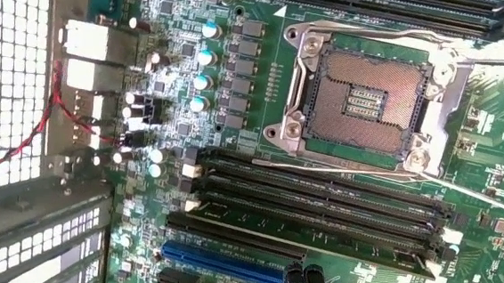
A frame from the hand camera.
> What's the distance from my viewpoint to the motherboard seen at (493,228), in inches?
7.7 in
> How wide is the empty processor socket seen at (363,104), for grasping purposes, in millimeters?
56 mm
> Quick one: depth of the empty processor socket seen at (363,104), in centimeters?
19.3 cm
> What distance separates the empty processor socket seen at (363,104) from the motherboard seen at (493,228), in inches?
4.0 in
